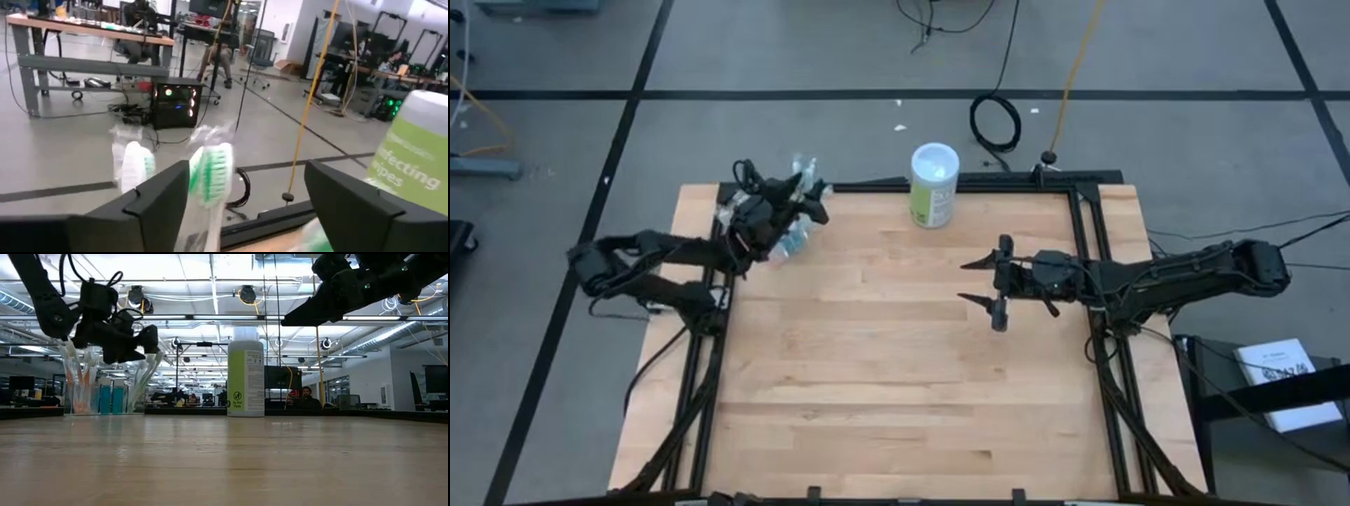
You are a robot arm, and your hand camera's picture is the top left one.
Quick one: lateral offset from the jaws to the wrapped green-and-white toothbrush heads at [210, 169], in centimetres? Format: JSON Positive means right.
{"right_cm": -1.8}

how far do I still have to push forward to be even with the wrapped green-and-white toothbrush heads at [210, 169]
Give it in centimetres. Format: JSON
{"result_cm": 0.9}

